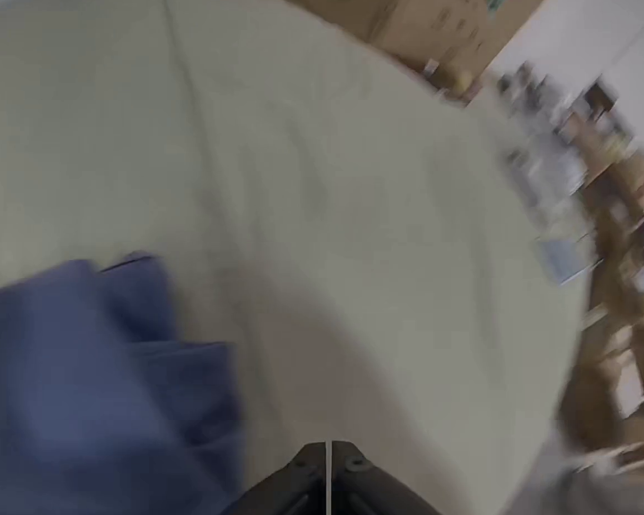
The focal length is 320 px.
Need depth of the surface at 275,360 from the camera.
That's 13.6 centimetres.

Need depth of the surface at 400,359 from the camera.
That's 16.9 centimetres.

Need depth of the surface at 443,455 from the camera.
That's 14.7 centimetres.

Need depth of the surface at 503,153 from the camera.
That's 52.9 centimetres.

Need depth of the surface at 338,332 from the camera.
That's 16.0 centimetres.

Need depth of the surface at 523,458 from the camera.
That's 17.4 centimetres.

